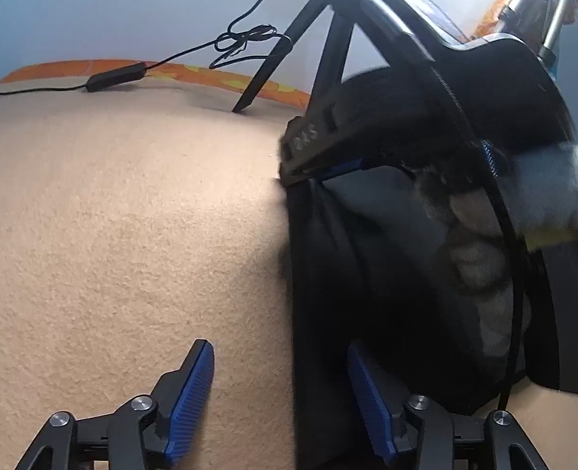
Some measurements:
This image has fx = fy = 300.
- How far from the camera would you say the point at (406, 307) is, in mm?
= 156
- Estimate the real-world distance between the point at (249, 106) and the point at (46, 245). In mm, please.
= 227
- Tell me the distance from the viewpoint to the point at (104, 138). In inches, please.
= 7.2
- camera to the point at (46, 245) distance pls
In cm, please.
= 11.8
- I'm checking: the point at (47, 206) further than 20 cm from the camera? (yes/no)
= no
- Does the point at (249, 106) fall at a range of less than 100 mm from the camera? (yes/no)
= no
